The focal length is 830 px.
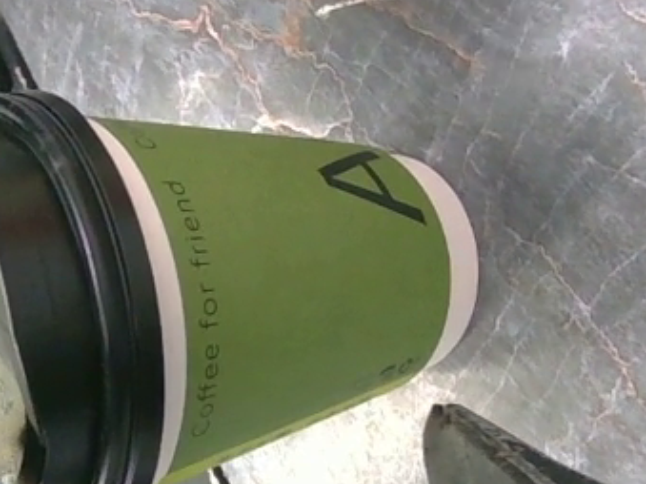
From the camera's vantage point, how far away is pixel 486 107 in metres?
0.205

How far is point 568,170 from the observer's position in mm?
191

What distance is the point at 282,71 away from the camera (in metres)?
0.257

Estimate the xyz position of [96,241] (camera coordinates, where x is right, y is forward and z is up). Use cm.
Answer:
(-3.7, 13.2, 0.0)

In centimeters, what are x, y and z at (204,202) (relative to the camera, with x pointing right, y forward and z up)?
(-2.2, 15.3, 0.7)

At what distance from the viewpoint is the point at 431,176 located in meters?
0.211

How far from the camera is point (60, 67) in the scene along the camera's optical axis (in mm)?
371

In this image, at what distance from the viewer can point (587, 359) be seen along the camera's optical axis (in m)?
0.190

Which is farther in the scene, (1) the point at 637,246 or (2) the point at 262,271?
(1) the point at 637,246

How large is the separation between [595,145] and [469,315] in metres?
0.050

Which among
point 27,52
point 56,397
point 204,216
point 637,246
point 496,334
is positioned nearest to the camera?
point 56,397

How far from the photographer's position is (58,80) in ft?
1.219

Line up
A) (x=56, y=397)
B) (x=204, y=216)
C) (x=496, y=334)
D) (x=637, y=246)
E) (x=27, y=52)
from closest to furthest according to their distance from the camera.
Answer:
(x=56, y=397) → (x=204, y=216) → (x=637, y=246) → (x=496, y=334) → (x=27, y=52)

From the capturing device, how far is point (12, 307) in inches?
5.00

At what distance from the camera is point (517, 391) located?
0.670 ft

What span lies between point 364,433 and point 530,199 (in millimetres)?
88

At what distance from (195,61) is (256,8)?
0.037 m

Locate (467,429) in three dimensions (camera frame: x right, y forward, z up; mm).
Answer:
(22, 130, -29)

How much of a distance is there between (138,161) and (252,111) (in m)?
0.127

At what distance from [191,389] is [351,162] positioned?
73 millimetres

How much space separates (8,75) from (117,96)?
10.8cm

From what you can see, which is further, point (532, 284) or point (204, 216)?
point (532, 284)

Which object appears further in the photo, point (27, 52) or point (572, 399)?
point (27, 52)
